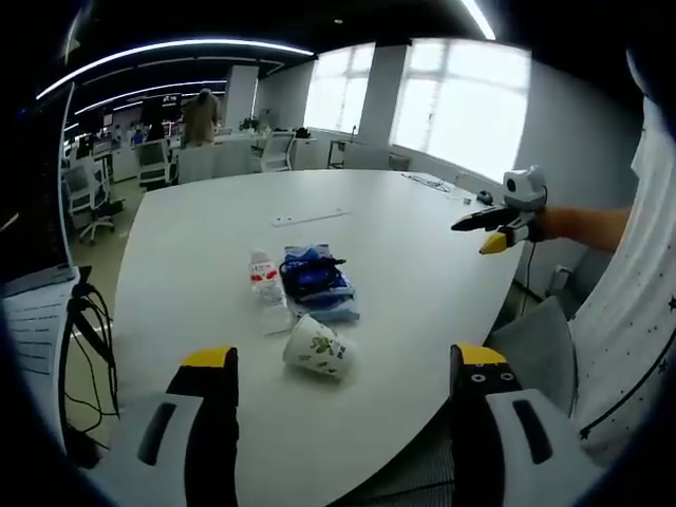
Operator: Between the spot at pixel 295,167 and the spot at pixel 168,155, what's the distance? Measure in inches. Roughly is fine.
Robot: 79 inches
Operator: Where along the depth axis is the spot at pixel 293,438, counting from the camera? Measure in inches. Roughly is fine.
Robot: 7 inches
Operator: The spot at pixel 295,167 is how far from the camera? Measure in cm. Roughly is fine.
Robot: 335 centimeters
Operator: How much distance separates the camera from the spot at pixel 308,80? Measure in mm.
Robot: 3783 millimeters
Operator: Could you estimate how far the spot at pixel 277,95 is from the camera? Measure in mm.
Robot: 4723 millimeters
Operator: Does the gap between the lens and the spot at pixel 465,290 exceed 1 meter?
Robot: no
